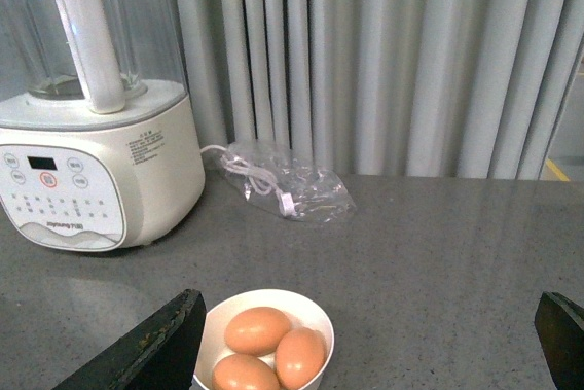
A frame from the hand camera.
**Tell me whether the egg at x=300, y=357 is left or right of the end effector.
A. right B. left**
B

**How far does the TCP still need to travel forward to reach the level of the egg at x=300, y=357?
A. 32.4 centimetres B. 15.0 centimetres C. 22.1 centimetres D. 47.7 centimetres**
B

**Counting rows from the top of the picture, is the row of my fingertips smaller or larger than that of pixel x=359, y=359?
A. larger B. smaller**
B

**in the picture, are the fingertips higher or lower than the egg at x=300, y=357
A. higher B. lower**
A

